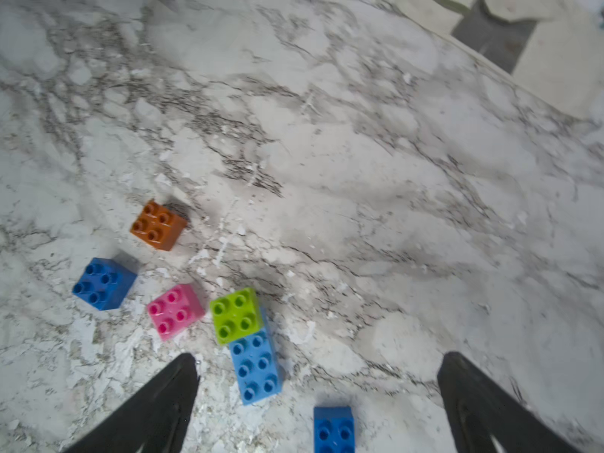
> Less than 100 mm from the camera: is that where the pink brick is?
Nope.
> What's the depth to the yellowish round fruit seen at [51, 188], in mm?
I can't tell, because I don't see any yellowish round fruit.
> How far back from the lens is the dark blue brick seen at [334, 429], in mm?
193 mm.
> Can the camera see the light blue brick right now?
Yep.
